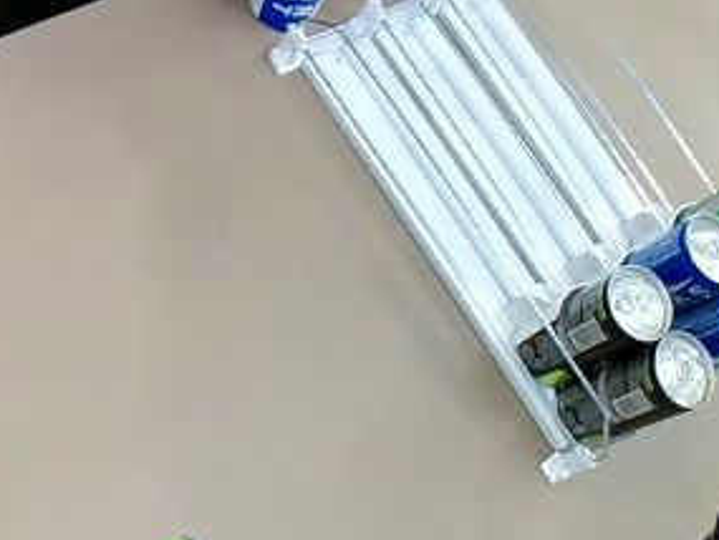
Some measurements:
the point at (56,228) depth (from camera): 0.561 m
est. distance the point at (702,129) to the point at (87,291): 0.599 m
sensor-to-white rack located at (467,127) distance: 0.711 m
more distant: the point at (41,500) or the point at (220,268): the point at (220,268)
camera depth of the point at (87,291): 0.555 m
